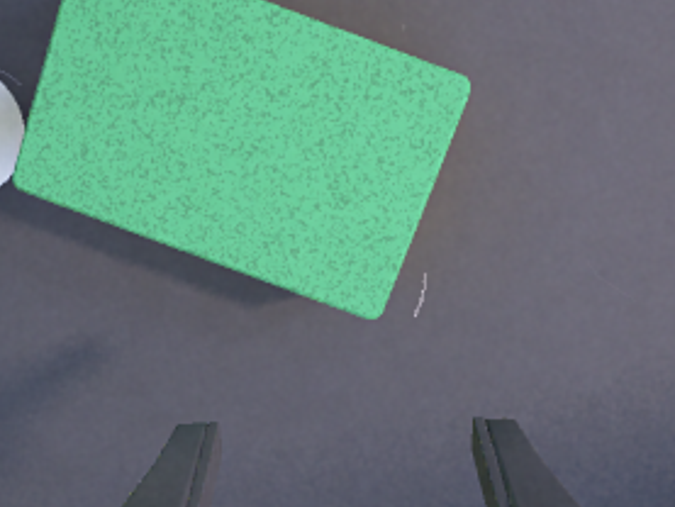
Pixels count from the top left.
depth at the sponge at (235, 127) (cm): 17.0
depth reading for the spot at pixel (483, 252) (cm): 21.1
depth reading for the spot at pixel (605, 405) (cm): 21.9
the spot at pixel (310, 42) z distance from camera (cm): 16.6
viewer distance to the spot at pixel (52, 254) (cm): 21.8
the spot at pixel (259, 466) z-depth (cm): 22.8
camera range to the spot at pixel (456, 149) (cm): 20.6
